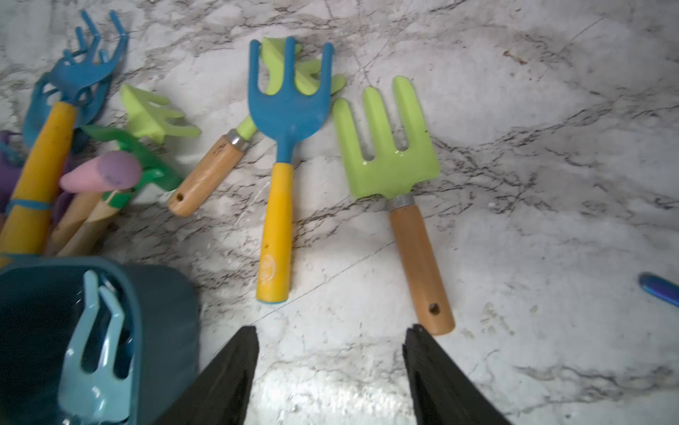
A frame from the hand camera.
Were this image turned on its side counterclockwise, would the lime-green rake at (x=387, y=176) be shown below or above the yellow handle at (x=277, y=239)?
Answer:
Above.
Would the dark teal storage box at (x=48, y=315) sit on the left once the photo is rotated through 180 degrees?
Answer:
No.
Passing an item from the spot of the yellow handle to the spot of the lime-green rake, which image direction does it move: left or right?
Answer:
Right.
